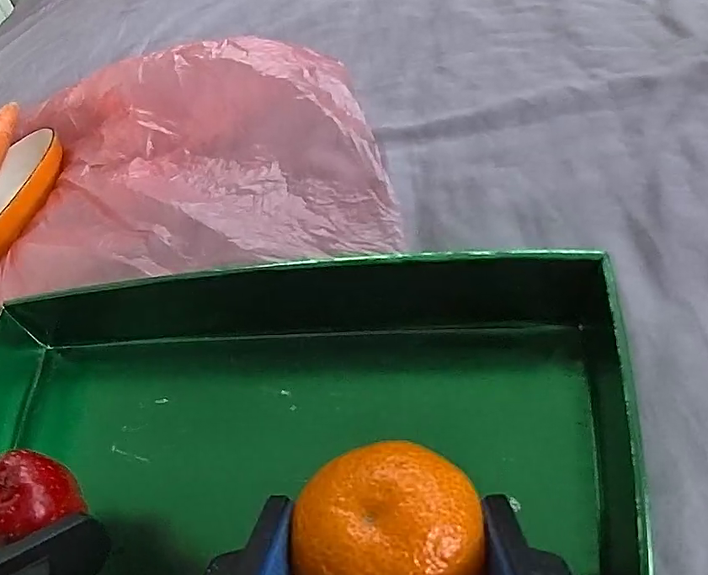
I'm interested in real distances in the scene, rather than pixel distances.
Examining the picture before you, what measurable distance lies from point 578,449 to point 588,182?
0.349 feet

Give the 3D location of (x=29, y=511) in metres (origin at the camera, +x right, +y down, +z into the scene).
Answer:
(-0.084, 0.052, 0.104)

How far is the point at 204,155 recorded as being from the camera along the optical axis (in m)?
0.247

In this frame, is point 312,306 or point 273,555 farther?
point 312,306

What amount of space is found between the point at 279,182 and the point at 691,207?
165 millimetres

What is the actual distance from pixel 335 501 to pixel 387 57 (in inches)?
10.06

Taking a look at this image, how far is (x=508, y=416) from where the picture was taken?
0.454ft

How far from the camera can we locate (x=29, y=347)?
18.9cm

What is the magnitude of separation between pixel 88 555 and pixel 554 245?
6.82 inches

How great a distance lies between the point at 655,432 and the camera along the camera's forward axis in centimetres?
12.3

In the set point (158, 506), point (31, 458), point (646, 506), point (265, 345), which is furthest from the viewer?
point (265, 345)

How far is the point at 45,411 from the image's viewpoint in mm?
182

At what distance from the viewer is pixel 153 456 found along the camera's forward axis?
0.157 metres

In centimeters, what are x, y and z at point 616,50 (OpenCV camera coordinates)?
(14.1, -13.8, 24.1)

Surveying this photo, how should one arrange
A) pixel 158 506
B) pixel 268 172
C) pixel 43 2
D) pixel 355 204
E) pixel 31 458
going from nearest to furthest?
pixel 31 458
pixel 158 506
pixel 355 204
pixel 268 172
pixel 43 2

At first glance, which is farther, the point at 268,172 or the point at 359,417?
the point at 268,172

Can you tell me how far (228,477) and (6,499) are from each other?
68 millimetres

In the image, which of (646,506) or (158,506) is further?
(158,506)

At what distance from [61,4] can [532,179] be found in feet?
3.385

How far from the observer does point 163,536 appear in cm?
13.9

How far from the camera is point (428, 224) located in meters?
0.189

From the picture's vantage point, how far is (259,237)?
198 mm

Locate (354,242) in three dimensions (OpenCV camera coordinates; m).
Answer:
(0.000, -0.016, 0.187)
